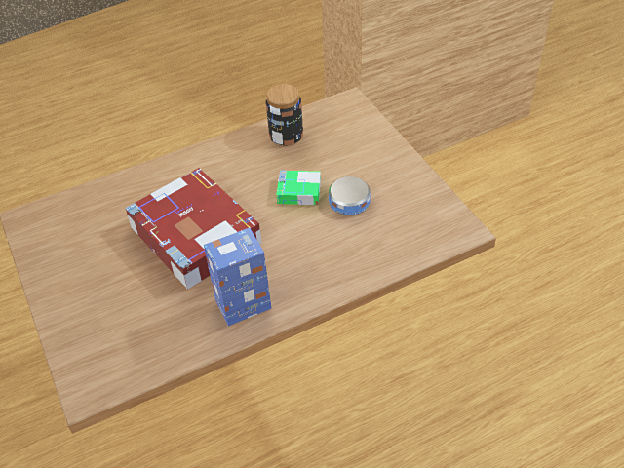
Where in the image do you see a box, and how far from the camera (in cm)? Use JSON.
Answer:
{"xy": [298, 187], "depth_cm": 159.8}

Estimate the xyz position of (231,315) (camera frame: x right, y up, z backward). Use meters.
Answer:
(-0.144, -0.146, -1.387)

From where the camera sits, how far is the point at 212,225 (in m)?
1.492

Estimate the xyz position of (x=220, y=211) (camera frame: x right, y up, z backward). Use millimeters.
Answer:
(-178, 45, -1518)

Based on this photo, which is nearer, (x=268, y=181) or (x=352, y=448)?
(x=268, y=181)

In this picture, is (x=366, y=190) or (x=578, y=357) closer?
(x=366, y=190)

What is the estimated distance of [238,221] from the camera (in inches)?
58.91

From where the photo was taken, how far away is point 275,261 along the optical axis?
1.503 m

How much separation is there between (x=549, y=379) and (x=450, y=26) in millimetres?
1155

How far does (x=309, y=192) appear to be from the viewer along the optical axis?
5.207 ft

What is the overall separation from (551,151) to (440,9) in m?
0.781

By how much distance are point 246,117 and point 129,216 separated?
162.8cm

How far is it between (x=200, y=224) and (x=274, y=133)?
321 mm

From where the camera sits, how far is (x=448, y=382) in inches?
89.06

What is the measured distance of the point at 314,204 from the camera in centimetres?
159.9

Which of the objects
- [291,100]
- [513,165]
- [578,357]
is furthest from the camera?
[513,165]

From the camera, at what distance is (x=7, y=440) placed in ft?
7.200

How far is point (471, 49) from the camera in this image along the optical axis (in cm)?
263.9
